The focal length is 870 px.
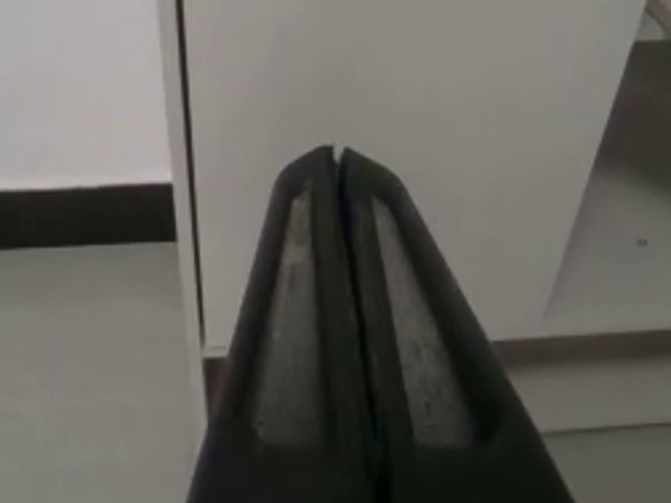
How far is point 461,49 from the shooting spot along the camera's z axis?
0.50m

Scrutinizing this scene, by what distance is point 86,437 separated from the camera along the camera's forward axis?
0.79 m

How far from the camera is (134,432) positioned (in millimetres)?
801

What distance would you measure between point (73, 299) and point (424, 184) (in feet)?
1.57

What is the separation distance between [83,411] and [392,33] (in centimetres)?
50.4

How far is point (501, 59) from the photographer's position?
1.682 ft

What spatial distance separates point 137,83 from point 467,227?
0.39 metres

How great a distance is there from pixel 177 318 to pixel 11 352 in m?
0.17

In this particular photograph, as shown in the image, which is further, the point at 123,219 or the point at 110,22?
the point at 123,219

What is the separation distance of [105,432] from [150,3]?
397 millimetres

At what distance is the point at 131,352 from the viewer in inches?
33.82

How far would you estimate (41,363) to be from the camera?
0.84m

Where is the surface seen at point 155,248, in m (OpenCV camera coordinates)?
(-0.198, -0.003, 0.948)

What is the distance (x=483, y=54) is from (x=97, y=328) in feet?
1.74

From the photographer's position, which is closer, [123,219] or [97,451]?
[97,451]

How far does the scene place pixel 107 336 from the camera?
869 millimetres

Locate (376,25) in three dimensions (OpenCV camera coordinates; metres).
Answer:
(0.022, -0.125, 0.481)

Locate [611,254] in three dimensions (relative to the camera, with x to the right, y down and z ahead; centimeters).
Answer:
(23.9, 0.2, 78.3)

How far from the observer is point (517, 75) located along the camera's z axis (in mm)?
523

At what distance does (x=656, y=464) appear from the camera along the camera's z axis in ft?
2.72
